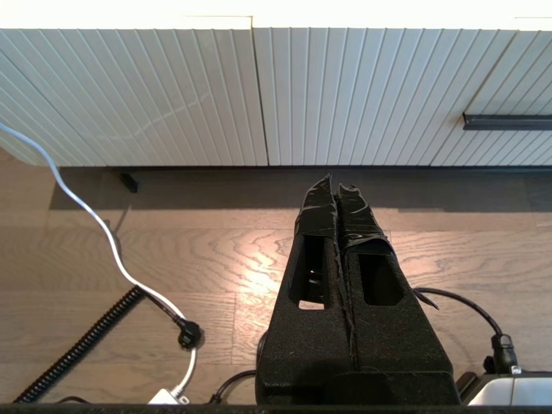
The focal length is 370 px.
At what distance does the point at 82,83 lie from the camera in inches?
20.20

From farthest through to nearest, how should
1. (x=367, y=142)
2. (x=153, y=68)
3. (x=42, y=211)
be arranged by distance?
1. (x=42, y=211)
2. (x=367, y=142)
3. (x=153, y=68)

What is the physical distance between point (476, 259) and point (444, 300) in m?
0.11

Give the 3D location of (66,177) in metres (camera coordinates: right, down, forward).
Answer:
(-0.466, -0.065, 0.873)

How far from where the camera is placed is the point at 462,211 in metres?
0.79

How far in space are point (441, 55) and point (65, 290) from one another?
2.581 feet

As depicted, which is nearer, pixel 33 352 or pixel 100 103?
pixel 100 103

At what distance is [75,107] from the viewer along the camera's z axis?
1.838ft

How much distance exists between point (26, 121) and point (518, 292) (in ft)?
2.98

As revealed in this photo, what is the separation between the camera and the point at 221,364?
2.309 feet

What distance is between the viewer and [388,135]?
61.0cm

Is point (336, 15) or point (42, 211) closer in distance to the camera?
point (336, 15)

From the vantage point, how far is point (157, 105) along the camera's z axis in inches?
21.68

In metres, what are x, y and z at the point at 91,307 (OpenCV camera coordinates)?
(-0.364, 0.198, 0.767)

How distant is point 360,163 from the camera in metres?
0.70

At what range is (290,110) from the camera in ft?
1.83

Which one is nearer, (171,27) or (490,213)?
(171,27)

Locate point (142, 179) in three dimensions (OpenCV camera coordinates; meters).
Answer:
(-0.294, -0.062, 0.863)

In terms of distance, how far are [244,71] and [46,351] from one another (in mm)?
654

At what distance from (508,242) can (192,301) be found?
65.0 cm

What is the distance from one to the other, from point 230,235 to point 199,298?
14.1 centimetres

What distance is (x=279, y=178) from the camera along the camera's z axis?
84.5 centimetres

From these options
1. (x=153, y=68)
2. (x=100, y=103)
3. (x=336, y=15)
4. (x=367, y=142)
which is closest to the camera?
(x=336, y=15)
